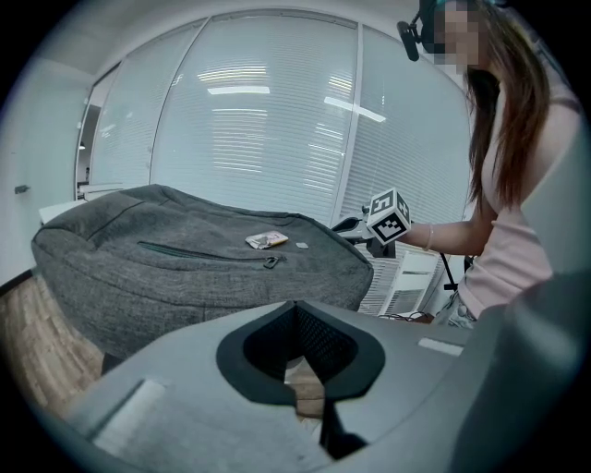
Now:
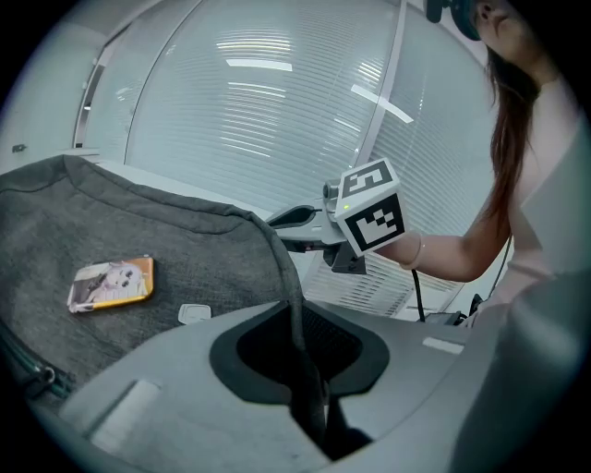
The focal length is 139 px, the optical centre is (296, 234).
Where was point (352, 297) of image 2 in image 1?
hidden
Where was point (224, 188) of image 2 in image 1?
[251, 207]
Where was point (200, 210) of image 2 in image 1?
[272, 216]
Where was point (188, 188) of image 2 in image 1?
hidden
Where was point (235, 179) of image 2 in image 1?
[258, 199]
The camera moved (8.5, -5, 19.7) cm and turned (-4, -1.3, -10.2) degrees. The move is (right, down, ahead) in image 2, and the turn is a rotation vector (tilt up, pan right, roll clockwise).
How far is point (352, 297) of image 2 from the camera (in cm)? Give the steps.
Same point in image 1: hidden, so can't triangulate
Estimated depth: about 60.7 cm
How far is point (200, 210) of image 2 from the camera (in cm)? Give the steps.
Same point in image 1: (272, 216)
Lens distortion: too large to triangulate
Estimated depth: about 17.0 cm
